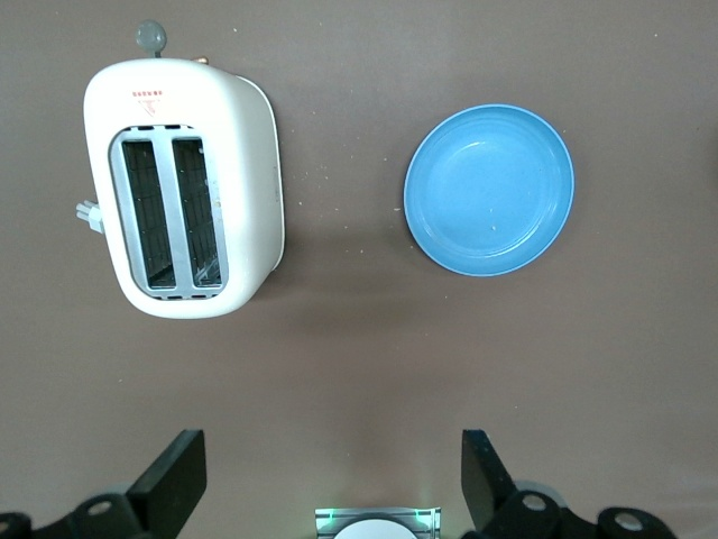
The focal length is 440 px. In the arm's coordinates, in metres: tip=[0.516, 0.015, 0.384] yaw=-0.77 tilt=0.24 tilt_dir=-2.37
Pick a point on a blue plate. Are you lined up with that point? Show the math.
Blue plate: at (489, 179)
Going straight down, the gripper lands at: (356, 220)
Error right in the image: about 0.161 m
Error up in the image: about 0.048 m
Image right, in the arm's axes = (cos(yaw), sin(yaw)) = (cos(-0.77), sin(-0.77)) = (0.718, -0.696)
Image up, in the arm's axes = (-sin(yaw), cos(yaw)) = (0.696, 0.718)
Move = error right * image right + error up * image up = 0.161 * (0.718, -0.696) + 0.048 * (0.696, 0.718) = (0.149, -0.078) m
Target = tip + move = (0.516, 0.015) + (0.149, -0.078) = (0.665, -0.063) m
Distance to move = sqrt(0.149^2 + (-0.078)^2) = 0.168 m
Lined up (within 0.02 m)? 0.168 >= 0.02, so no
